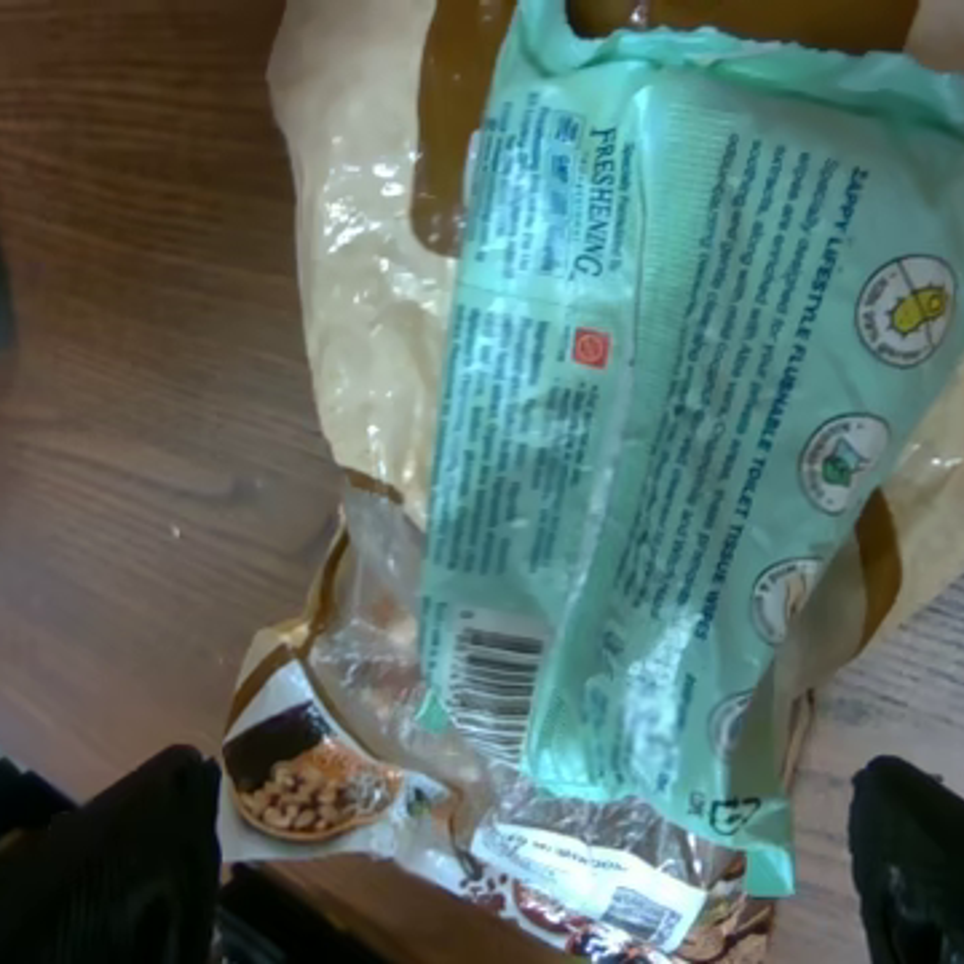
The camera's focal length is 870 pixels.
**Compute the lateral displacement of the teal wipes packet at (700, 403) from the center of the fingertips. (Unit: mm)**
18 mm right.

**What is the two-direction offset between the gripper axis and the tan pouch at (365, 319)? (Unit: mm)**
35 mm left / 32 mm up.

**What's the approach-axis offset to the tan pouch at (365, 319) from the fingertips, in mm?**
81 mm.

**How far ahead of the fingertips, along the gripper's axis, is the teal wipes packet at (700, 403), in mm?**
33 mm.

